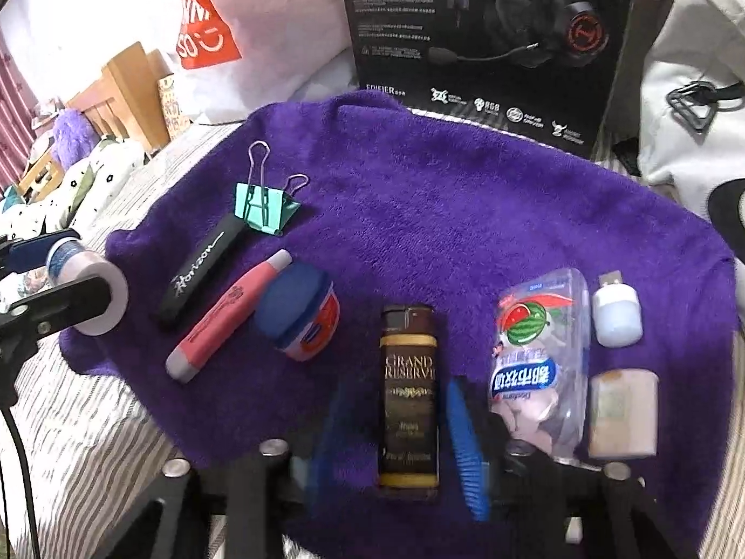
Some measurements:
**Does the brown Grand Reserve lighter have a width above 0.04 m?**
no

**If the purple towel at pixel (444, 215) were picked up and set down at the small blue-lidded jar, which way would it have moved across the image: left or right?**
left

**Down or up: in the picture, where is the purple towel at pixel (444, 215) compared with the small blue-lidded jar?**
up

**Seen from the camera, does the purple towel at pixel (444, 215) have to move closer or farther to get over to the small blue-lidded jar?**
closer

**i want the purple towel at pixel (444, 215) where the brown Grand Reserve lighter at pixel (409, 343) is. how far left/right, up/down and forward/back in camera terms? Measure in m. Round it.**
left 0.02 m, down 0.06 m and back 0.05 m

